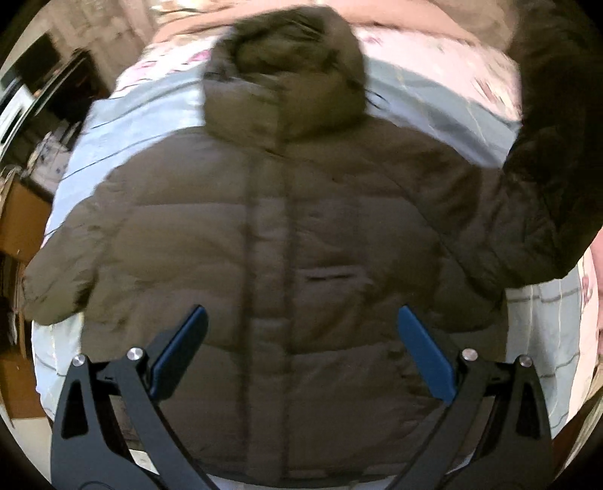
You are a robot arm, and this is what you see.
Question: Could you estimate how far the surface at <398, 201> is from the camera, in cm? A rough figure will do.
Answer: 26cm

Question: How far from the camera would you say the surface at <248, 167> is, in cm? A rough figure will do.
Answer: 27cm

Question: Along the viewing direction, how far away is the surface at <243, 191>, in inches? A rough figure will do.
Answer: 10in

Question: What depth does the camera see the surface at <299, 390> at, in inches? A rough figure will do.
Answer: 8in

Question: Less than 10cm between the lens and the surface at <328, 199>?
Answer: No

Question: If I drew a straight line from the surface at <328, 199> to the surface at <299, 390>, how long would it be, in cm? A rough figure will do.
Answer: 21cm

